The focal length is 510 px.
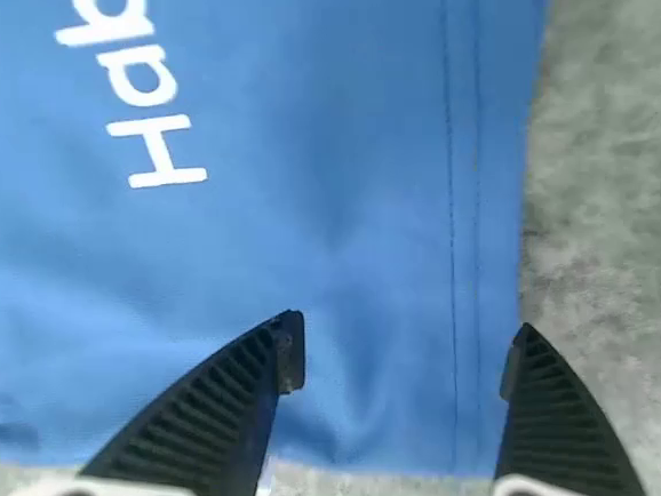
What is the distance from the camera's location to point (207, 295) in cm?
14.9

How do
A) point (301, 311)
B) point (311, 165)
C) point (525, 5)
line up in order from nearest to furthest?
point (525, 5)
point (311, 165)
point (301, 311)

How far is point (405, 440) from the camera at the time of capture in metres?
0.170

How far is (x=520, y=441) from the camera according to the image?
3.48 inches

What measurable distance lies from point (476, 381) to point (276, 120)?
97 millimetres

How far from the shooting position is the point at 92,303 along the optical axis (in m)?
0.151

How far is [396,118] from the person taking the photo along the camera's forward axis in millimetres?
118

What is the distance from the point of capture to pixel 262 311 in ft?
0.494

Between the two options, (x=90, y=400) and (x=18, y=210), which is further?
(x=90, y=400)

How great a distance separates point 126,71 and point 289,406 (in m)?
0.108

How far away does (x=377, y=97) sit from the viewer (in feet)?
0.380

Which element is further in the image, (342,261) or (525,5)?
(342,261)

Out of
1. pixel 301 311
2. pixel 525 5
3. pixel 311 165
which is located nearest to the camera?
pixel 525 5

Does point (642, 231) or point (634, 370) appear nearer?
point (642, 231)

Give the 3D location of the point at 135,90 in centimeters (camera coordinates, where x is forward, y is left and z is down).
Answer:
(12.0, 4.5, -3.6)

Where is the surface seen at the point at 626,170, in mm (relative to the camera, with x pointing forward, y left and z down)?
(130, -75, -20)

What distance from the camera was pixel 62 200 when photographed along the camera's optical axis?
13.5cm

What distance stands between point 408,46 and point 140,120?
0.212 feet

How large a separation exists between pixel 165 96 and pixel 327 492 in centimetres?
15.5

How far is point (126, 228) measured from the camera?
5.50 inches

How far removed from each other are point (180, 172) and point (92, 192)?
24mm

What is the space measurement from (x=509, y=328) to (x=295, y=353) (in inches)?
2.42

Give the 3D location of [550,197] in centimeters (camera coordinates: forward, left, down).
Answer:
(13.4, -5.8, -1.3)
